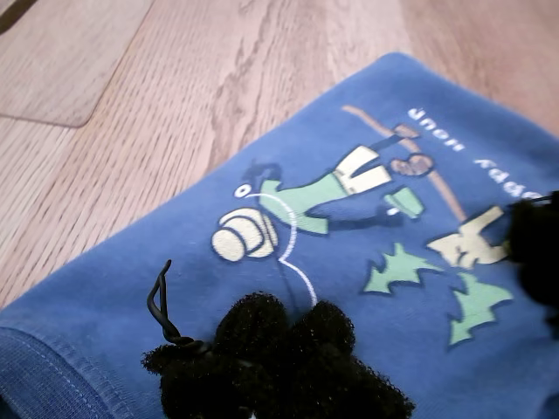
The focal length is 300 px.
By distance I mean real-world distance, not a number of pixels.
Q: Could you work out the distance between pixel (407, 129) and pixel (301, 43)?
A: 9.7 centimeters.
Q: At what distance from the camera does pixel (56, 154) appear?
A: 13.6 centimeters.
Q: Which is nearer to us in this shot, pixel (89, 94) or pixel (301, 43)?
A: Pixel (89, 94).
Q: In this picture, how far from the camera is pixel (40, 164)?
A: 13.2 centimeters.
